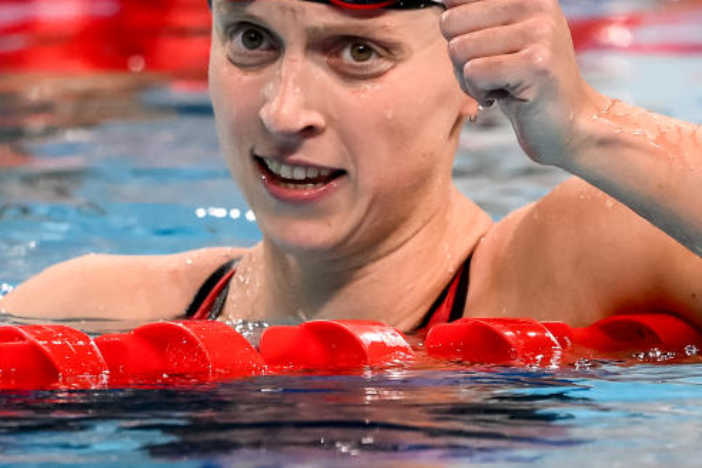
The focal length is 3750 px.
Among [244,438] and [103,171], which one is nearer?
[244,438]

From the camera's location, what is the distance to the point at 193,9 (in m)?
20.7

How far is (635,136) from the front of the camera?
5241 millimetres

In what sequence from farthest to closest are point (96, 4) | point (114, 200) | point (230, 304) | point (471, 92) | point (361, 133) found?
point (96, 4), point (114, 200), point (230, 304), point (361, 133), point (471, 92)

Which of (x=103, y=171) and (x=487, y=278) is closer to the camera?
(x=487, y=278)

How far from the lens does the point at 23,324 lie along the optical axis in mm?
7444

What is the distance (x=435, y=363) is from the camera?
6.22m

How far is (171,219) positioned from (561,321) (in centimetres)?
425

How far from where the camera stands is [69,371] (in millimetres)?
6161

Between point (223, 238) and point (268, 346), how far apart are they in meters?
3.95

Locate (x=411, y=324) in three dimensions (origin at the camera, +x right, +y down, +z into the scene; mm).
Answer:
(109, 163, 6745)

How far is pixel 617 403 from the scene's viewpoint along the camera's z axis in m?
5.75

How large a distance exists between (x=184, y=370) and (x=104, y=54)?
36.2 feet

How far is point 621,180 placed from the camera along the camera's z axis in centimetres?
523

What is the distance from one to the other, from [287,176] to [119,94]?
879 cm

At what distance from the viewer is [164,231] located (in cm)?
1039

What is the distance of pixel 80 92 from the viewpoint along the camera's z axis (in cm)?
1503

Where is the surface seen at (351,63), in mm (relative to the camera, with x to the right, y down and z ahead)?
(1, -275, 6045)

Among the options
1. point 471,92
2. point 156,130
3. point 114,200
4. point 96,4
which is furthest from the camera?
point 96,4

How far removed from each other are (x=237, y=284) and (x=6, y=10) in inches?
528

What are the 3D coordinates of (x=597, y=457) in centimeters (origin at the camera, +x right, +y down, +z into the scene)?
(34, 31, 516)

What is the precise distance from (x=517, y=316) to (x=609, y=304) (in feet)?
0.93

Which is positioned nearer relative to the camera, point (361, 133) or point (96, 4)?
point (361, 133)
